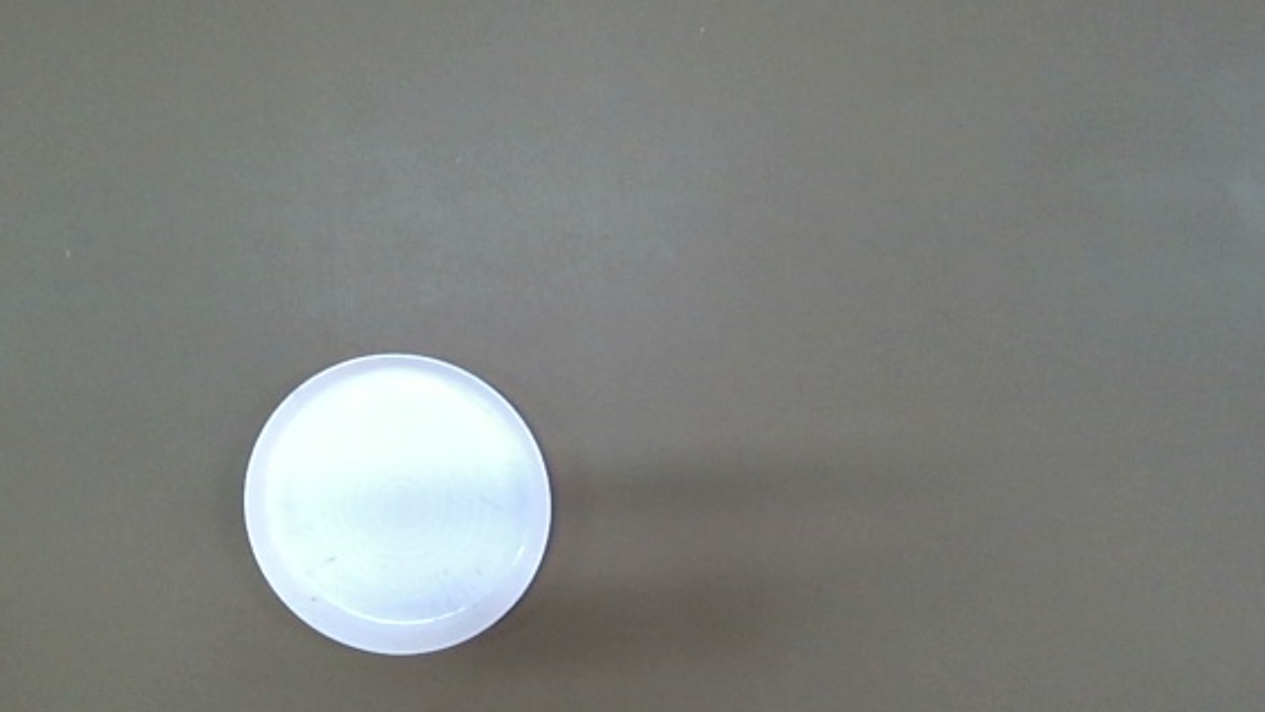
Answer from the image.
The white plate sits 21.3 inches from the camera.
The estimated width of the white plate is 7.3 inches.
